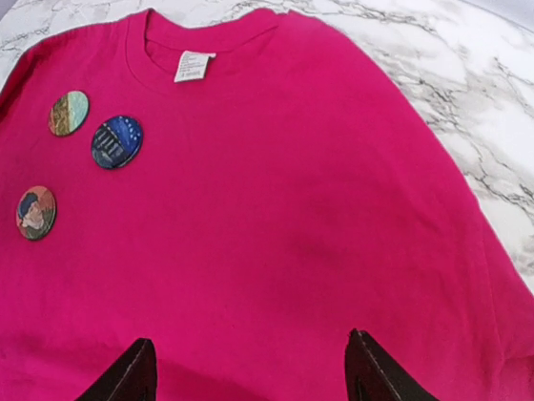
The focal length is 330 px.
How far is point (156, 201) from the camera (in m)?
0.21
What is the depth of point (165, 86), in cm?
24.4
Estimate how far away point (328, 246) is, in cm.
18.4
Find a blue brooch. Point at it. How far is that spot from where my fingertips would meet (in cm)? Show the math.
Where the fingertips would meet: pixel (249, 355), depth: about 9.4 cm
Blue brooch: pixel (117, 142), depth: about 23.0 cm
Ahead = object depth - fingertip depth = 23.0 - 9.4 = 13.6 cm
Right of the fingertips: about -9.6 cm
Down from the fingertips: about -8.6 cm
Distance = sqrt(ahead^2 + right^2 + down^2) = sqrt(13.6^2 + (-9.6)^2 + (-8.6)^2) = 18.7 cm
